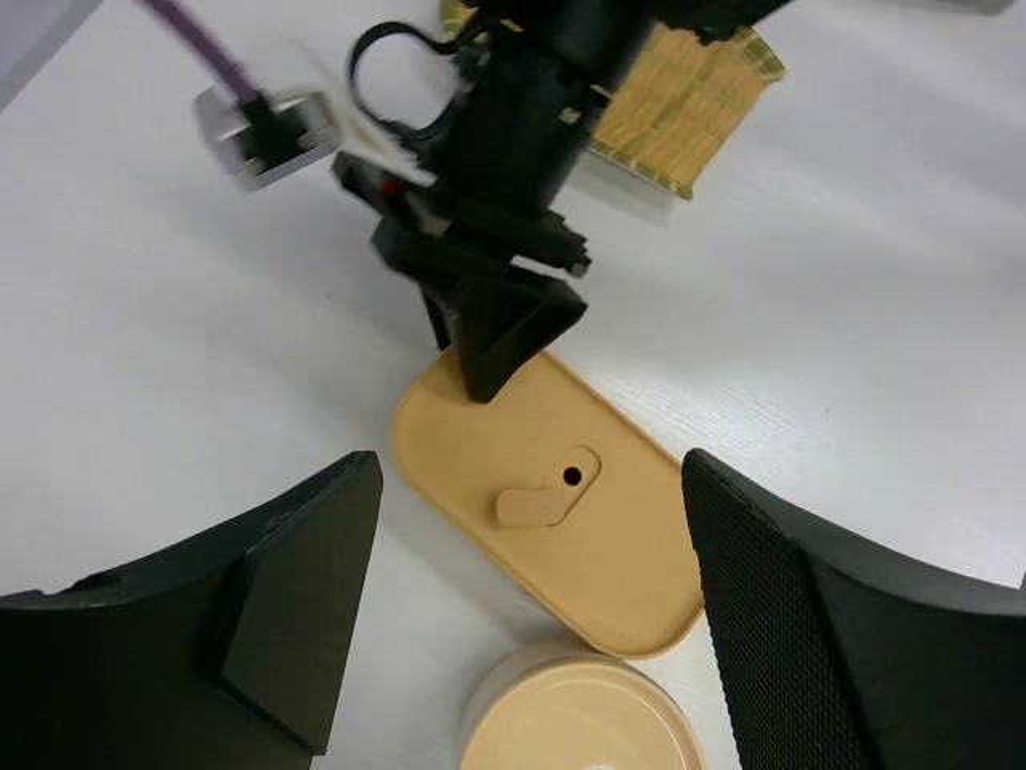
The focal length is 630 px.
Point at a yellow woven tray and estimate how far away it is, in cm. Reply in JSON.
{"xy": [690, 92], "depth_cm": 42.2}
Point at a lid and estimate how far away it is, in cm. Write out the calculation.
Location: (582, 713)
Edges: (486, 713), (682, 713)
Apparent size = 682 - 486 = 196 px
Real size ≈ 8.9 cm
Distance from the camera = focal length * real size / apparent size = 630 * 8.9 / 196 = 28.6 cm
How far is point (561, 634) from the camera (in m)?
0.351
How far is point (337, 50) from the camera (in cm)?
41.9
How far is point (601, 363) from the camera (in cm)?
39.1
